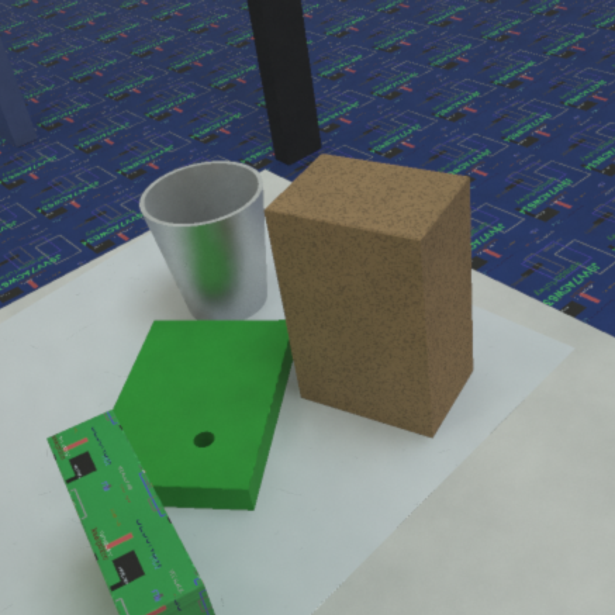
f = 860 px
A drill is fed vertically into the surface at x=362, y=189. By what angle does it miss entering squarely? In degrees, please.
0°
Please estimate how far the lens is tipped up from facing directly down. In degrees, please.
53°
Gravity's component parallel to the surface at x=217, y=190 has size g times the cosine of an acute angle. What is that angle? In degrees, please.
8°
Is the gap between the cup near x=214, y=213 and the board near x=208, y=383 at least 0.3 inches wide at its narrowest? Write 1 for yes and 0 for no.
1
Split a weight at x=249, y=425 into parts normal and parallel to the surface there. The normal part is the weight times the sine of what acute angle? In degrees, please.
90°
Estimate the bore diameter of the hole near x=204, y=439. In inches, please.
0.5 inches
